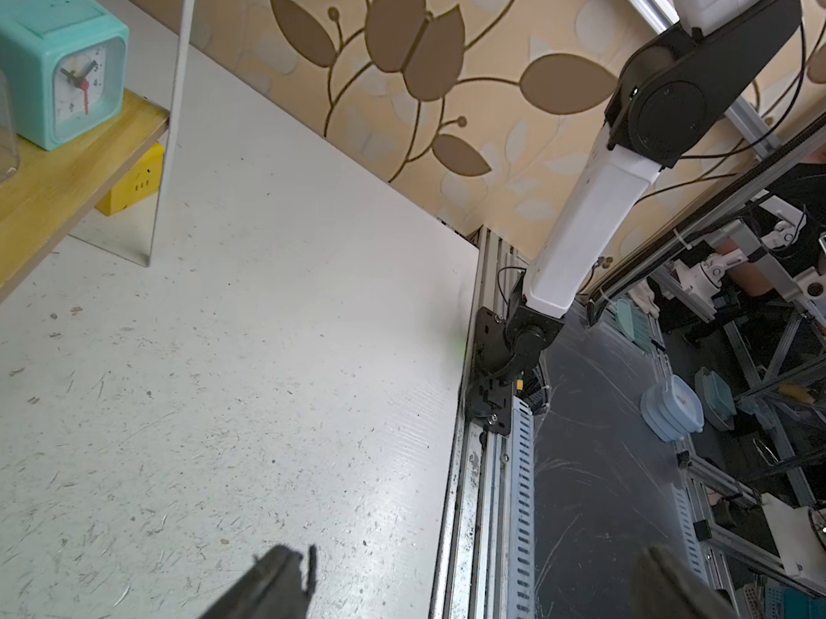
To face the clock seen at (52, 37) head-on, the hand should translate 20 cm to the left and 12 cm up.
Counting only the direction the gripper points, the clock seen at (52, 37) is ahead of the jaw tips by 17 cm.
